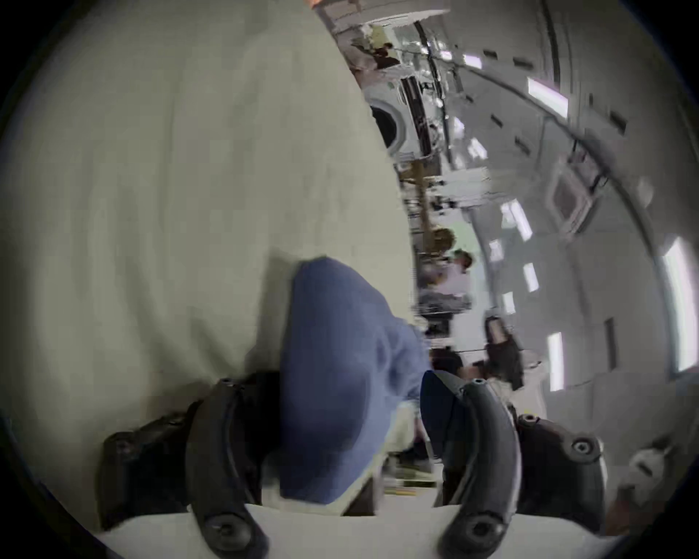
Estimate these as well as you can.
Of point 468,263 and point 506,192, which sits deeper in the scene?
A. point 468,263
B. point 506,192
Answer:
B. point 506,192
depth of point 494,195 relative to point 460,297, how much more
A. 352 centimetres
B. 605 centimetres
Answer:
A. 352 centimetres
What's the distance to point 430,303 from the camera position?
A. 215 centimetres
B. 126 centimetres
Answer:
A. 215 centimetres
